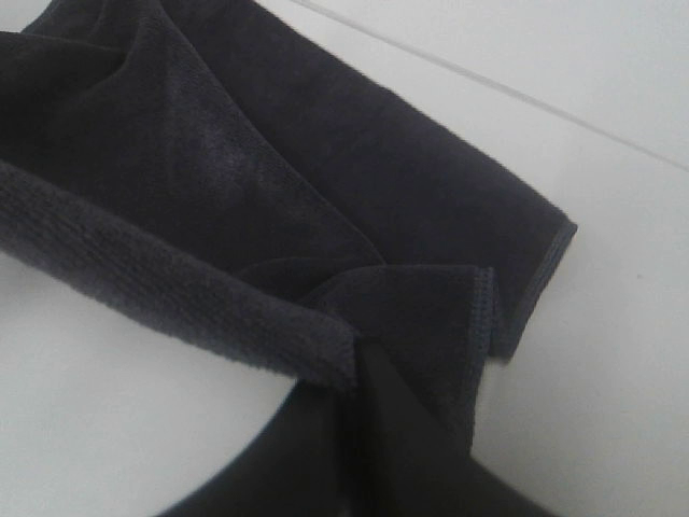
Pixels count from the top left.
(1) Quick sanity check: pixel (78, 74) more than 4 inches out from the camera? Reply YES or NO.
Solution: YES
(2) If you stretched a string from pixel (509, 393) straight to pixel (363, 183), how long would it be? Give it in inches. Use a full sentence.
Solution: The segment joining pixel (509, 393) and pixel (363, 183) has a length of 4.3 inches.
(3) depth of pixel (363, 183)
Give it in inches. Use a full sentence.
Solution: The distance from the camera to pixel (363, 183) is 9.7 inches.
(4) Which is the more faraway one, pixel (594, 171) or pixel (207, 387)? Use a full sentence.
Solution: Seen from the camera, of pixel (594, 171) and pixel (207, 387) the further one is pixel (594, 171).
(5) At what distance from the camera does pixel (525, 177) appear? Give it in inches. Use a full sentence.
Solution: From the lens, pixel (525, 177) is about 10.5 inches away.
